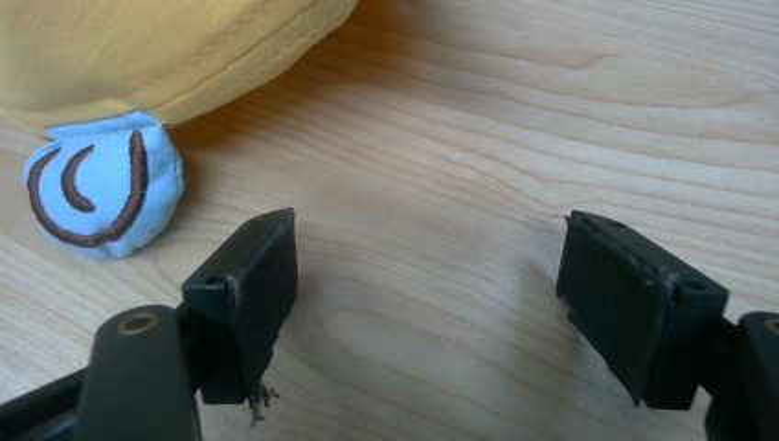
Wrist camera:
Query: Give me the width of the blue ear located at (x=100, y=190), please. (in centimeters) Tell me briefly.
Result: For the blue ear located at (x=100, y=190), the width is 4 cm.
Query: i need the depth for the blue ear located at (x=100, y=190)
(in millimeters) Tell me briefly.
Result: Along the camera's viewing axis, the blue ear located at (x=100, y=190) is 97 mm out.
